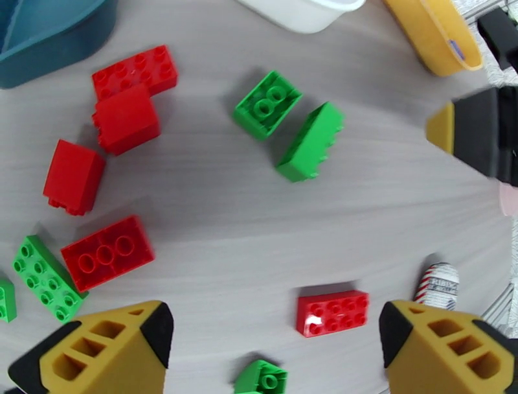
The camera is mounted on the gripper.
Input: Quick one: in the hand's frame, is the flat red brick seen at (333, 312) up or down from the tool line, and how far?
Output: Down by 9.8 cm.
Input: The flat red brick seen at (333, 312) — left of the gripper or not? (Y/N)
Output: N.
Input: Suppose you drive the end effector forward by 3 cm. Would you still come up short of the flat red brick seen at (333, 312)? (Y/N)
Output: Y.
